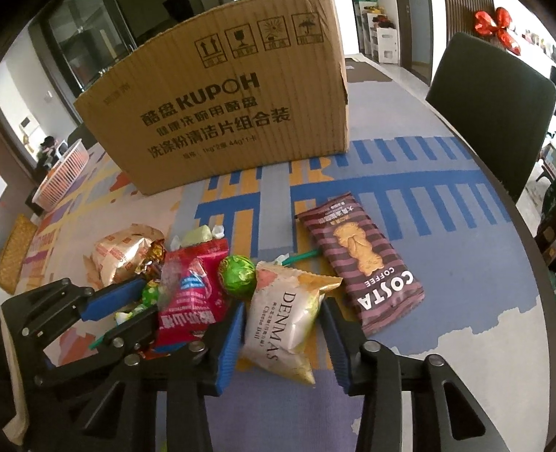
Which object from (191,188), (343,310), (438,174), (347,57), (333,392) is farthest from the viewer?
(347,57)

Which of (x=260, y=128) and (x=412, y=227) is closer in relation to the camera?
(x=412, y=227)

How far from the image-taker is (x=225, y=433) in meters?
0.087

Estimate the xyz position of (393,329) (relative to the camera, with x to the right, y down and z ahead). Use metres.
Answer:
(0.064, 0.057, 0.104)

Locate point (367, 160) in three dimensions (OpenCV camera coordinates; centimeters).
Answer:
(7.9, -5.9, 18.4)

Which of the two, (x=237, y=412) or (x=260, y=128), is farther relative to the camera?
(x=260, y=128)

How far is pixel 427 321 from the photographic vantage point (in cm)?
10.0

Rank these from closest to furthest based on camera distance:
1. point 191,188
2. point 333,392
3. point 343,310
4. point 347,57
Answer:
point 333,392, point 343,310, point 191,188, point 347,57

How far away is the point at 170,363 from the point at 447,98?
0.743 m

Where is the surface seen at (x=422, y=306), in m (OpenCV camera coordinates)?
(0.085, 0.046, 0.106)

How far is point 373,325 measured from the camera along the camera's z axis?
4.09 inches

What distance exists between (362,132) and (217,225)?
0.171m

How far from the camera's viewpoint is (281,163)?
20.5 cm

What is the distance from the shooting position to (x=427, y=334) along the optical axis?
0.316ft

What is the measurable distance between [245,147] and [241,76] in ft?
0.220

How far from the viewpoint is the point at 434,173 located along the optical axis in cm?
15.9

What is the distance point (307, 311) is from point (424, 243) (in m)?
0.095

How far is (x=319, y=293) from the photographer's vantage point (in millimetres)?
104

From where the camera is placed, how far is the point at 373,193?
16.2cm

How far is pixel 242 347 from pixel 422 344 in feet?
0.326

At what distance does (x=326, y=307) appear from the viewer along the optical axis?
9.9cm

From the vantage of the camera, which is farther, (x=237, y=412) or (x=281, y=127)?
(x=281, y=127)

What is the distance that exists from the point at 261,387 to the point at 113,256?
0.148m
